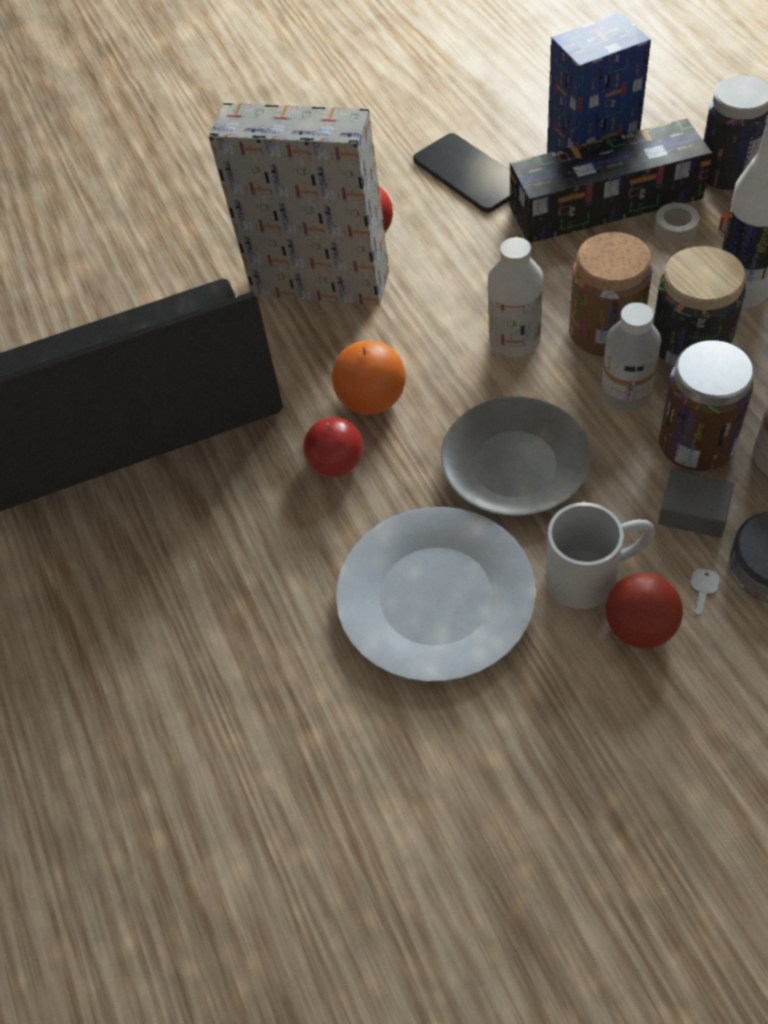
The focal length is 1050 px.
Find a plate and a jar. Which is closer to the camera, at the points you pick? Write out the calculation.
Plate: pixel (515, 455), depth ≈ 107.4 cm
Jar: pixel (706, 405), depth ≈ 96.5 cm
Compare the depths: 96.5 < 107.4
Closer to the camera: jar
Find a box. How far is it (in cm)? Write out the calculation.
Position in the image: (596, 82)
Opposite edges: (549, 81), (645, 84)
Size in pixels = √((645 − 549)² + (84 − 81)²) = 96 px
Actual size ≈ 11.0 cm
Depth = focal length × actual size ÷ size in pixels = 1050 × 11.0 ÷ 96 = 120.3 cm
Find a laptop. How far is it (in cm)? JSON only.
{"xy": [131, 389], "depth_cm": 100.3}
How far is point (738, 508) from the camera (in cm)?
101.8
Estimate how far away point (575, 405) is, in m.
1.108
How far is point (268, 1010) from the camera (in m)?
0.808
